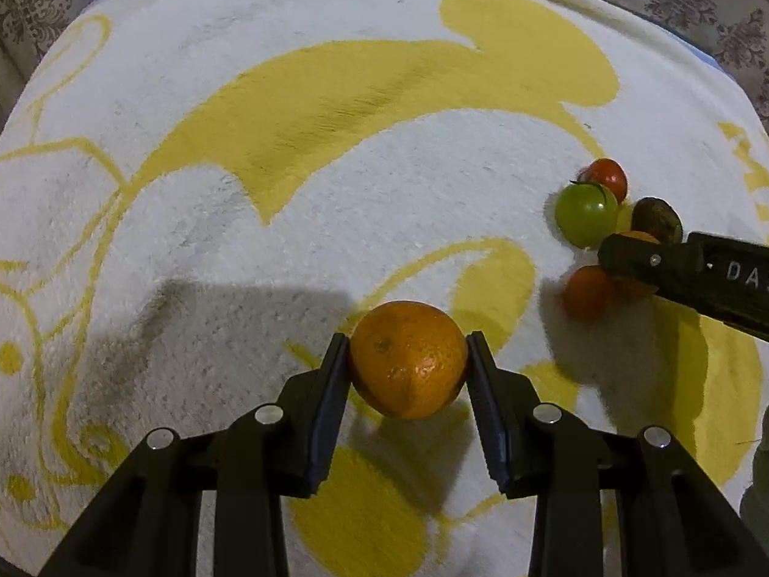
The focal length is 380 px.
What's the grasp width for the orange at (406, 346)? In millimetres, please. Close to 35 millimetres.
Give the 3D distance separating the white towel at (253, 148) and the orange at (406, 346). In millimetres, please. Roughly 124 millimetres in a straight line.
Which of the white towel at (253, 148) and the orange at (406, 346) is the camera farther from? The white towel is more distant.
